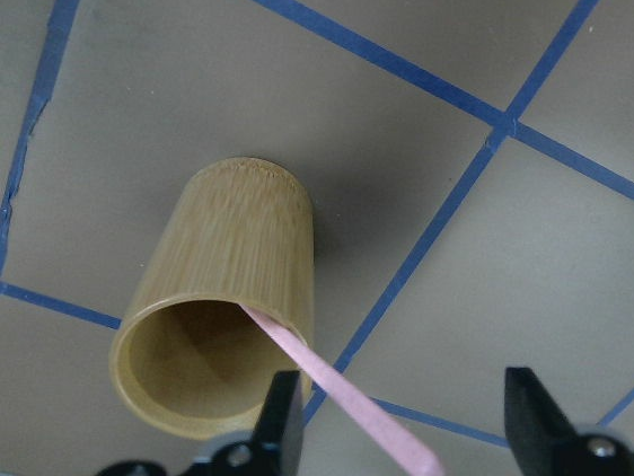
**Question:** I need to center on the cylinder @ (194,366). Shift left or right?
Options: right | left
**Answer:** left

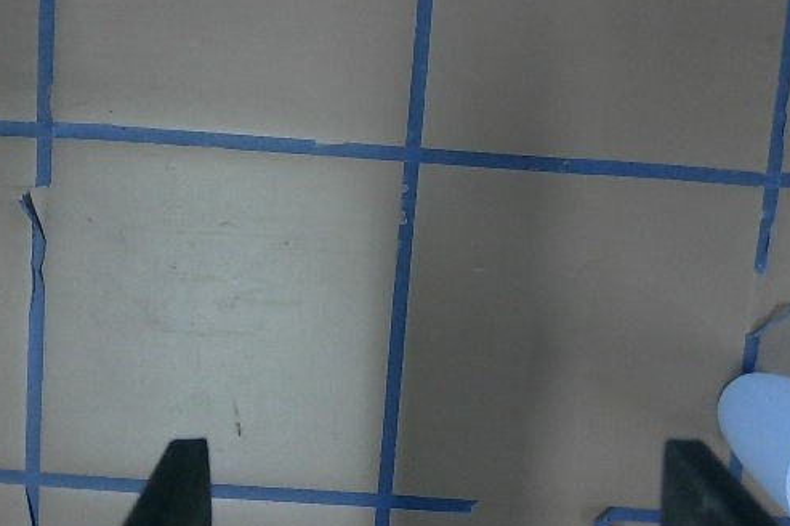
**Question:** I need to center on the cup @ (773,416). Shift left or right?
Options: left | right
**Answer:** right

